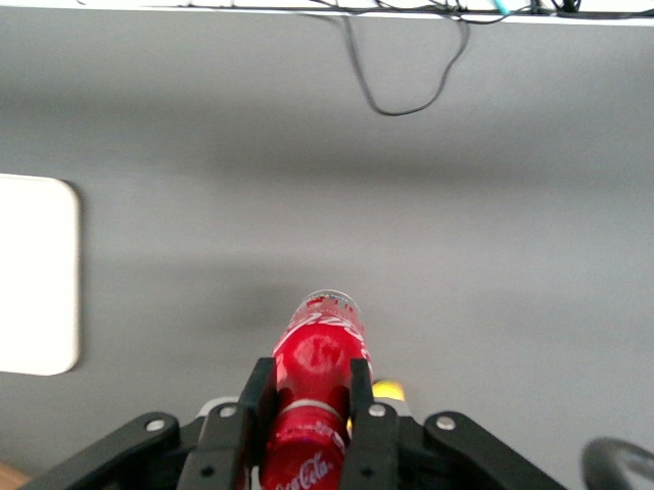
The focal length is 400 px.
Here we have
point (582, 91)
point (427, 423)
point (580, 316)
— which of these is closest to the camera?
point (427, 423)

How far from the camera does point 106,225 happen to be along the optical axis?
508 millimetres

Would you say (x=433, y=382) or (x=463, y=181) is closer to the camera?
(x=463, y=181)

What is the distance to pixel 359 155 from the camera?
48.7 cm

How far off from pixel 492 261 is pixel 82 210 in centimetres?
53.1

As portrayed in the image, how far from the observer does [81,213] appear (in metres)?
0.507

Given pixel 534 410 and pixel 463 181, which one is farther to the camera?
pixel 534 410

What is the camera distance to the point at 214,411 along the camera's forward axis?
10.8 cm

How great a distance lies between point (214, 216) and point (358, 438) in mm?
445

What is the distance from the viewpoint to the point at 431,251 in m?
0.500

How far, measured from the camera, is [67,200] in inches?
19.88

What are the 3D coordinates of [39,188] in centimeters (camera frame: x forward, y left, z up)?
(50.4, 37.8, 7.4)

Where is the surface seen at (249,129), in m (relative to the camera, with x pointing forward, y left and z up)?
(0.488, 0.101, 0.145)

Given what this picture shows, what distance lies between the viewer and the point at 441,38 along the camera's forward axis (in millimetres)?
468

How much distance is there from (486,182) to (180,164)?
38.4 centimetres

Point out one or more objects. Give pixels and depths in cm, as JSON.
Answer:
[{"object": "cream tray", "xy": [36, 274], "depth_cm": 51.9}, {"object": "bottle", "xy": [319, 346], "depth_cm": 16.3}]

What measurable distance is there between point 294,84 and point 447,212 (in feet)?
0.807

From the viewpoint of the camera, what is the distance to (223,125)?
48.8 cm
